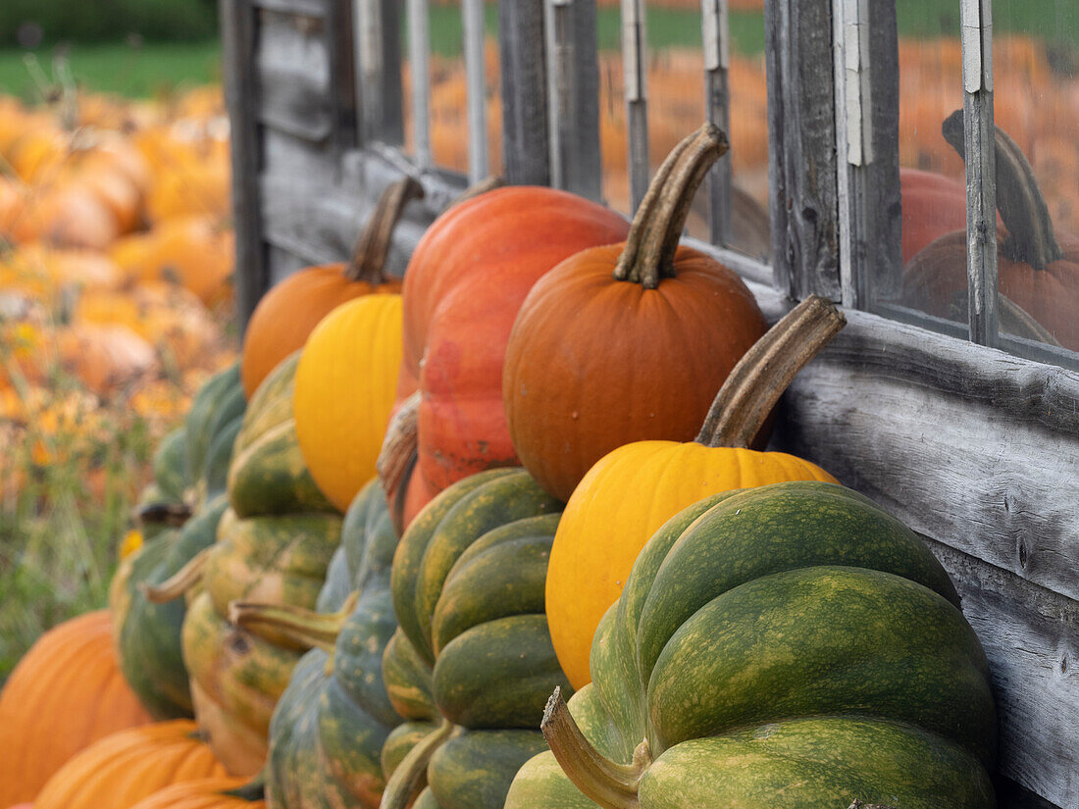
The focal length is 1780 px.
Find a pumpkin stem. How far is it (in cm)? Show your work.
Pixel: (668, 207)
Edge pixels: (632, 280), (711, 123)
Size in pixels = sqrt((711 - 632)^2 + (280 - 123)^2) = 176 px
Physical size ≈ 13.8 cm
Depth = focal length * physical size / size in pixels = 1780 * 13.8 / 176 = 139.6 cm
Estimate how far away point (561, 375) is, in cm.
137.9
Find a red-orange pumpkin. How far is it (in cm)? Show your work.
Pixel: (628, 334)
Edge pixels: (538, 480), (725, 137)
Size in pixels = sqrt((725 - 538)^2 + (480 - 137)^2) = 391 px
Physical size ≈ 30.4 cm
Depth = focal length * physical size / size in pixels = 1780 * 30.4 / 391 = 138.4 cm
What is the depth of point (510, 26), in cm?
184.0
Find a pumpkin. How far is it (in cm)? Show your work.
Pixel: (255, 570)
Edge pixels: (229, 770), (293, 356)
Size in pixels = sqrt((293 - 229)^2 + (770 - 356)^2) = 419 px
Physical size ≈ 42.8 cm
Depth = focal length * physical size / size in pixels = 1780 * 42.8 / 419 = 181.8 cm
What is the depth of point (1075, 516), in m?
1.13
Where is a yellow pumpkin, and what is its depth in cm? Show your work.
Pixel: (672, 484)
Edge pixels: (549, 627), (834, 310)
Size in pixels = sqrt((834 - 549)^2 + (627 - 310)^2) = 426 px
Physical size ≈ 30.7 cm
Depth = focal length * physical size / size in pixels = 1780 * 30.7 / 426 = 128.3 cm
